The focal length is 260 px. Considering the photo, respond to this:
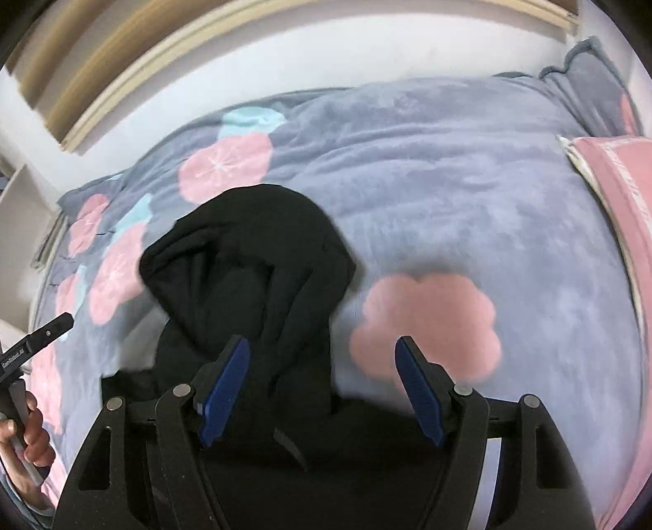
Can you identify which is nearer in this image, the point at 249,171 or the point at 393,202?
the point at 393,202

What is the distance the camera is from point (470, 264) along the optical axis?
0.23 metres

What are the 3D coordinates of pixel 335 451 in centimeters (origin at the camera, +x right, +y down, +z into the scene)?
(0.8, 15.0, 16.5)

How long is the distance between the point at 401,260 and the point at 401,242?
0.070 feet

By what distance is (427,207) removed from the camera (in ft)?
0.89

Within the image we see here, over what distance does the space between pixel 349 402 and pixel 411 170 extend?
0.27 meters

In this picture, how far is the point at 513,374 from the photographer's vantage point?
176mm

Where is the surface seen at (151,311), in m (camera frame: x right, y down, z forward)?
(-0.260, 0.067, 0.312)

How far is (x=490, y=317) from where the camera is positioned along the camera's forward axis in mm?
207

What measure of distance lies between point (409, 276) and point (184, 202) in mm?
371

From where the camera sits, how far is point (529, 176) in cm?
24.8

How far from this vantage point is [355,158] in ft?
1.06

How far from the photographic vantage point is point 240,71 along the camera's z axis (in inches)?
14.09

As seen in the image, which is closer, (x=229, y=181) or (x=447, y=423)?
(x=447, y=423)

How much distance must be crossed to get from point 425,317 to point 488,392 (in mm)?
100

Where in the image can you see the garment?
(250, 262)

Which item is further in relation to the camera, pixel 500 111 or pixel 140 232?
pixel 140 232

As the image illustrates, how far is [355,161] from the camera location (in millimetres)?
321
